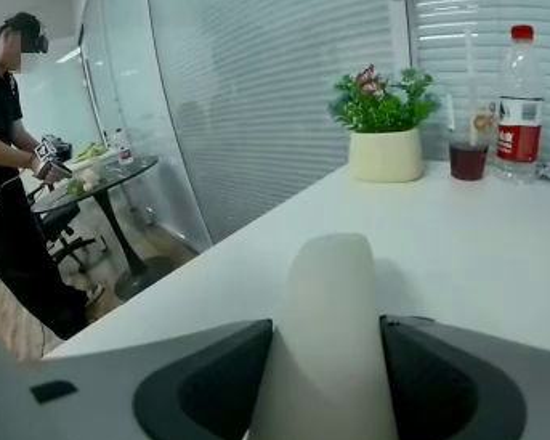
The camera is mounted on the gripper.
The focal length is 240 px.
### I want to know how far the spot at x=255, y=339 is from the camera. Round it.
That's 10 cm.

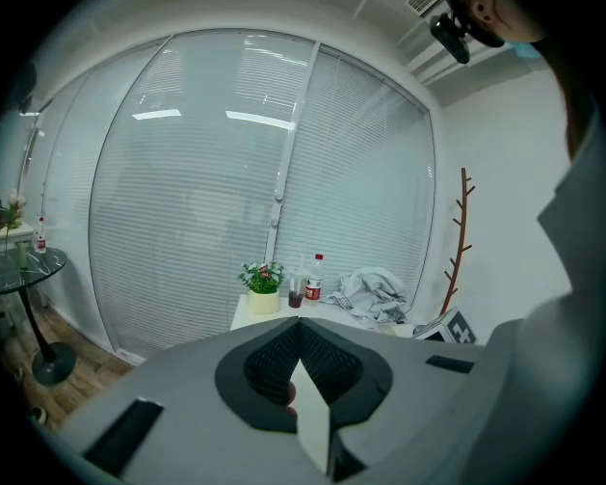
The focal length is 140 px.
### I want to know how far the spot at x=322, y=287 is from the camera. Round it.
That's 70 cm.

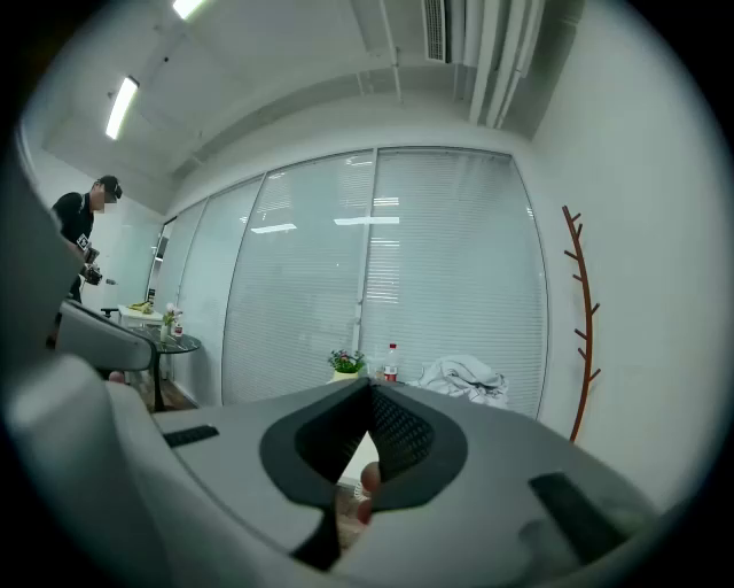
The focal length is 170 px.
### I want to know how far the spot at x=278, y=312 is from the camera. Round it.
That's 104 cm.

